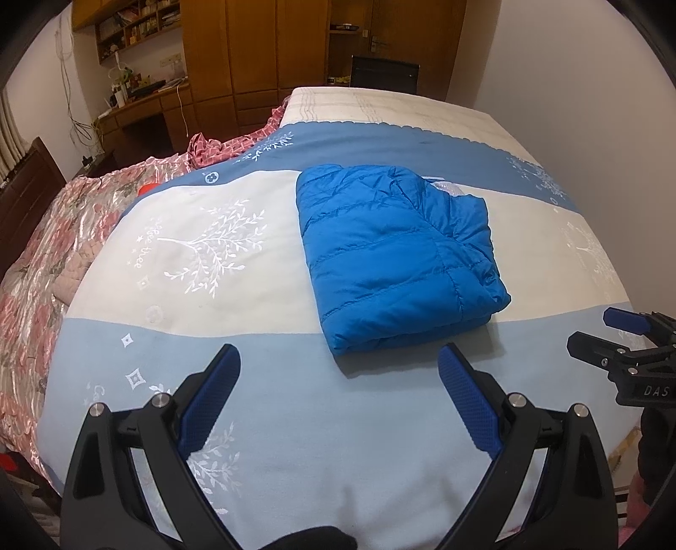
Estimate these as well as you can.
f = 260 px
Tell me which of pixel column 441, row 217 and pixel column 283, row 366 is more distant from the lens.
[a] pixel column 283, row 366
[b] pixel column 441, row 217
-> [b]
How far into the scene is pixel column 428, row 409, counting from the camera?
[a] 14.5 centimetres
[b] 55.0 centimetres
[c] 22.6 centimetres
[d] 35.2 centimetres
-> [c]
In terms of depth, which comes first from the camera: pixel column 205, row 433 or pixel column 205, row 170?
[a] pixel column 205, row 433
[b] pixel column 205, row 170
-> [a]
